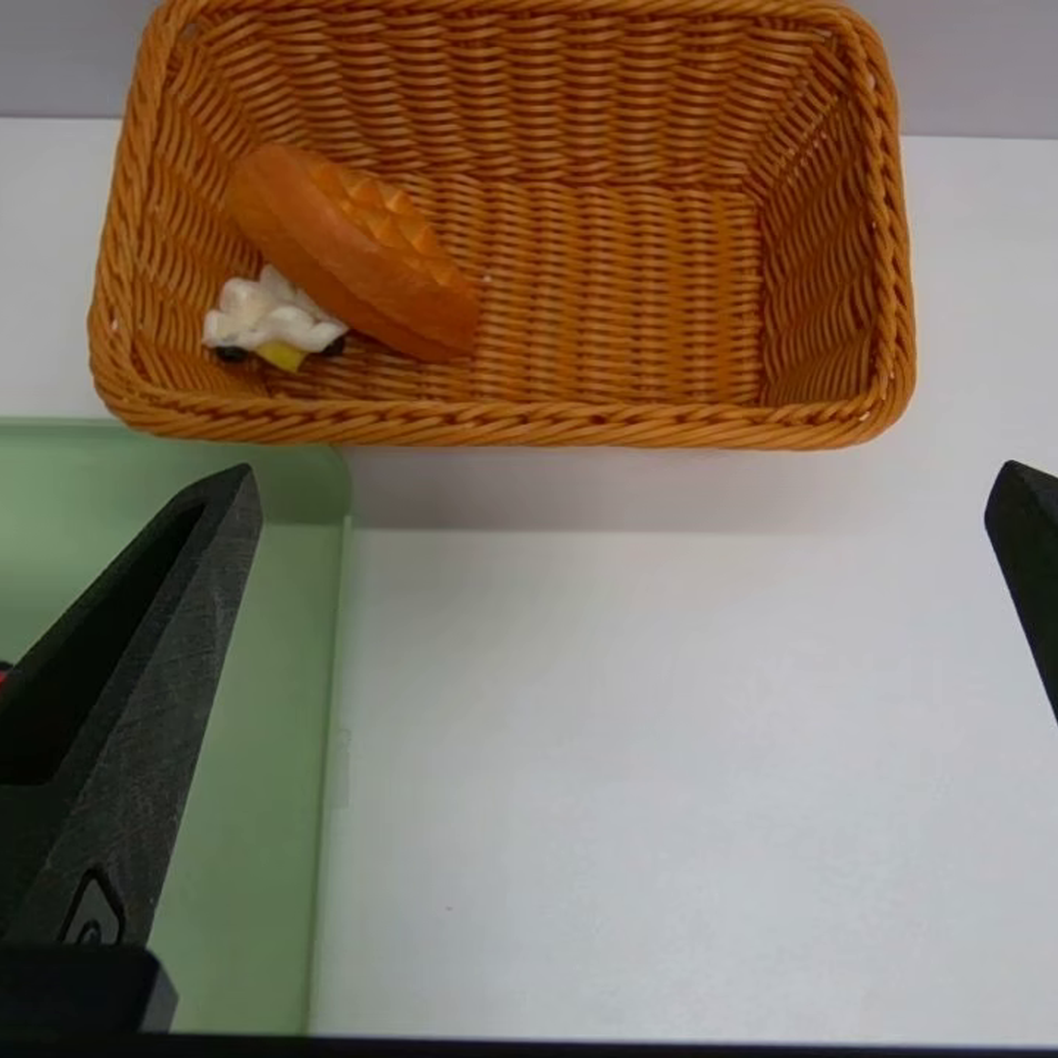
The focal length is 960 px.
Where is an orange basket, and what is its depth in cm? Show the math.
Pixel: (503, 426)
Opposite edges: (105, 225), (907, 225)
Size in pixels = 907 − 105 = 802 px
Real size ≈ 29.8 cm
Distance from the camera = focal length × real size ÷ size in pixels = 960 × 29.8 ÷ 802 = 35.7 cm
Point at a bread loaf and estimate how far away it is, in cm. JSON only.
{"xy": [357, 249], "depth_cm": 36.5}
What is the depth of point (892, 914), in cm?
36.7
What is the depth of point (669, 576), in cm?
40.6
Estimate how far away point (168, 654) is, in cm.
9.0
